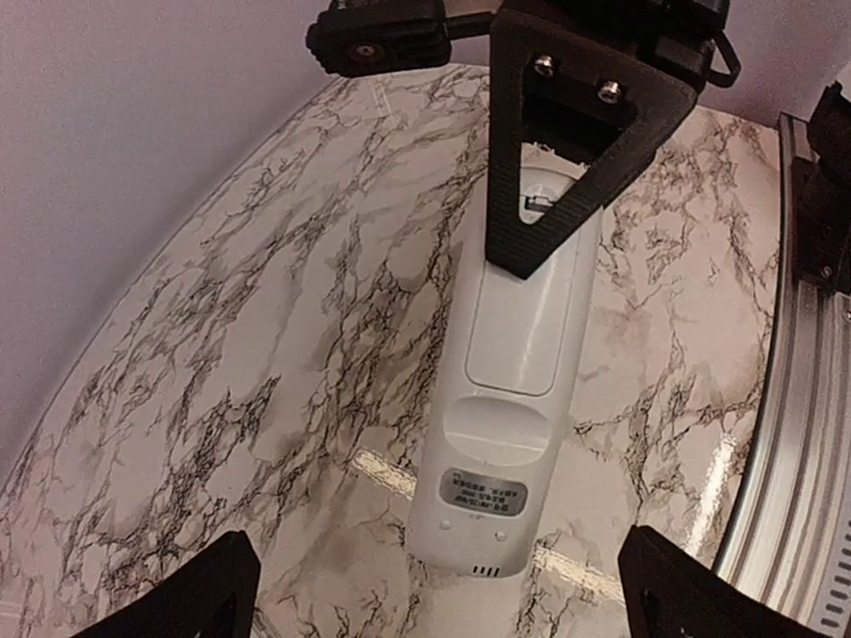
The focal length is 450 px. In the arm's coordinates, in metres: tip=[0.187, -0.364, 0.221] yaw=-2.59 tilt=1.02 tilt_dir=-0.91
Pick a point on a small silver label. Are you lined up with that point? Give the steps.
Small silver label: pixel (476, 492)
Going straight down, the gripper lands at: (465, 570)
Gap right in the picture ≈ 0.006 m
Gap up in the picture ≈ 0.023 m
Picture right, in the arm's axes = (cos(yaw), sin(yaw)) = (cos(-2.59), sin(-2.59)) = (-0.852, -0.524)
Picture up, in the arm's axes = (-sin(yaw), cos(yaw)) = (0.524, -0.852)
Move = gap right * picture right + gap up * picture up = 0.006 * (-0.852, -0.524) + 0.023 * (0.524, -0.852) = (0.007, -0.023) m
Goal = tip + move = (0.187, -0.364) + (0.007, -0.023) = (0.194, -0.387) m
Length of the move = sqrt(0.007^2 + (-0.023)^2) = 0.024 m
Lined up (within 0.02 m)? 0.024 >= 0.02, so no
